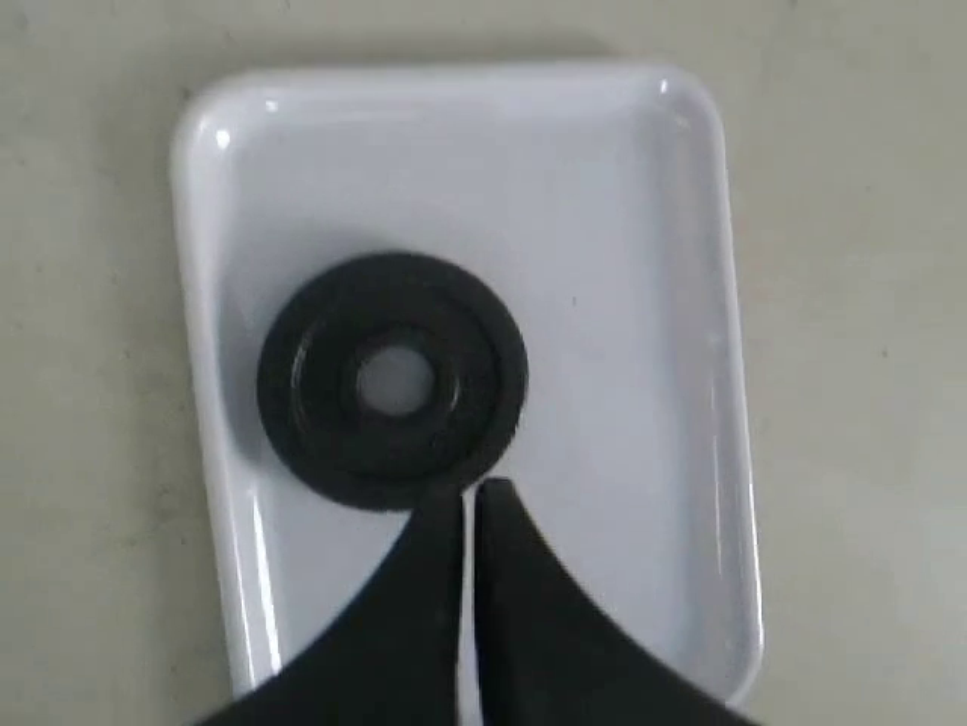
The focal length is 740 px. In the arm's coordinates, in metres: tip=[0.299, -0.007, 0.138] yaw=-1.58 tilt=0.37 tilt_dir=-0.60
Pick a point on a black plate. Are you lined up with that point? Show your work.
Black plate: pixel (390, 380)
Where the gripper would land: (387, 400)
Gap right in the image ≈ 0.001 m
Gap up in the image ≈ 0.007 m
Image right, in the arm's axes = (cos(yaw), sin(yaw)) = (cos(-1.58), sin(-1.58)) = (-0.009, -1.000)
Image up, in the arm's axes = (-sin(yaw), cos(yaw)) = (1.000, -0.009)
Move = gap right * image right + gap up * image up = 0.001 * (-0.009, -1.000) + 0.007 * (1.000, -0.009) = (0.007, -0.001) m
New position = tip + move = (0.299, -0.007) + (0.007, -0.001) = (0.306, -0.008) m
Distance to move = sqrt(0.007^2 + (-0.001)^2) = 0.007 m
Lined up (within 0.02 m)? 0.007 < 0.02, so yes
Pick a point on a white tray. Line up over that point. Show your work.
White tray: pixel (635, 303)
Where the gripper would land: (387, 400)
Gap right in the image ≈ 0.093 m
Gap up in the image ≈ 0.036 m
Image right, in the arm's axes = (cos(yaw), sin(yaw)) = (cos(-1.58), sin(-1.58)) = (-0.009, -1.000)
Image up, in the arm's axes = (-sin(yaw), cos(yaw)) = (1.000, -0.009)
Move = gap right * image right + gap up * image up = 0.093 * (-0.009, -1.000) + 0.036 * (1.000, -0.009) = (0.035, -0.093) m
New position = tip + move = (0.299, -0.007) + (0.035, -0.093) = (0.334, -0.100) m
Distance to move = sqrt(0.035^2 + (-0.093)^2) = 0.099 m
Already lined up (within 0.02 m)? 0.099 >= 0.02, so no
